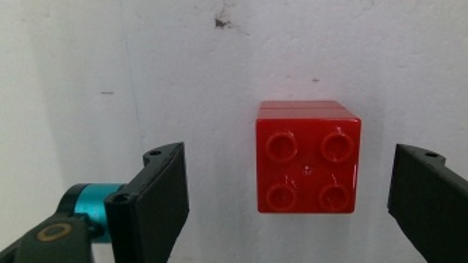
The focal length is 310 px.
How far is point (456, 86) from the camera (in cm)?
12.1
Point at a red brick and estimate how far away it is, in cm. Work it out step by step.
Pixel: (306, 155)
Opposite edges: (257, 157), (358, 157)
Size in pixels = 358 - 257 = 101 px
Physical size ≈ 2.9 cm
Depth = focal length × physical size / size in pixels = 310 × 2.9 / 101 = 8.9 cm
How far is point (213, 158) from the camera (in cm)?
13.2
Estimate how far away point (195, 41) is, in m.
0.119
